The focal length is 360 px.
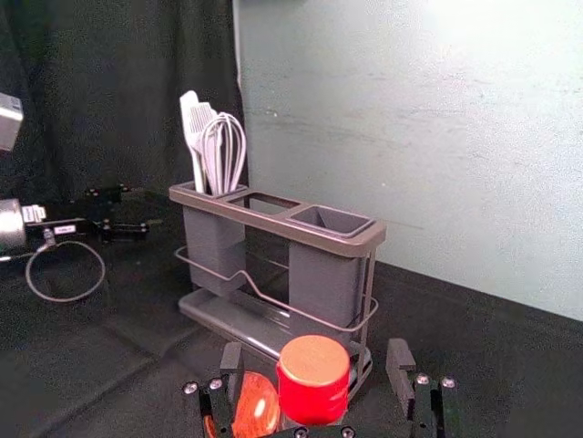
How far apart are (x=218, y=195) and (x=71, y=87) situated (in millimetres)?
641

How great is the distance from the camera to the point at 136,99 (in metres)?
0.87

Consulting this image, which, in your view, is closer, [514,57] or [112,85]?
[514,57]

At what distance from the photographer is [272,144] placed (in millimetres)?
1007

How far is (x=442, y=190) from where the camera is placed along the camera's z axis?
0.78 metres

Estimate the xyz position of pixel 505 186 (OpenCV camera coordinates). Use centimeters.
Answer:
(42.4, -6.6, 70.6)

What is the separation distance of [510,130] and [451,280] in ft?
1.15

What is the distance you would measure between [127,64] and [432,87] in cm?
68.7

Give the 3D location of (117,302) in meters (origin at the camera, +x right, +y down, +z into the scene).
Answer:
(-0.227, 0.108, 0.468)

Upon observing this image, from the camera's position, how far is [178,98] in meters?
0.94

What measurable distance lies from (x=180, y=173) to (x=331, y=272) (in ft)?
2.64

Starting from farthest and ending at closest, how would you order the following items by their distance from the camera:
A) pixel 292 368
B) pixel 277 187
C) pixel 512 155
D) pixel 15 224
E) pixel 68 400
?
pixel 277 187 → pixel 512 155 → pixel 15 224 → pixel 68 400 → pixel 292 368

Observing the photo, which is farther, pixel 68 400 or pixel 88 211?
pixel 88 211

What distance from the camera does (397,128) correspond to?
792mm

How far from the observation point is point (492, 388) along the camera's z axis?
0.35m

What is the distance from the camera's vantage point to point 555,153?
642 millimetres

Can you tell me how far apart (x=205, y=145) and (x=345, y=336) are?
23.6 centimetres

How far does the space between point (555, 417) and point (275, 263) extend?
381 millimetres

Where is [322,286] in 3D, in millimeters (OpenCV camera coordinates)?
(27, 57, 310)

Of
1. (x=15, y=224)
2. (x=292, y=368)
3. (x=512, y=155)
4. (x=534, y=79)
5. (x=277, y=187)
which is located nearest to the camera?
(x=292, y=368)

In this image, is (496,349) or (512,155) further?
(512,155)

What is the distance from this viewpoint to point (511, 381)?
1.186ft

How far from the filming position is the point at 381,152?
832 millimetres
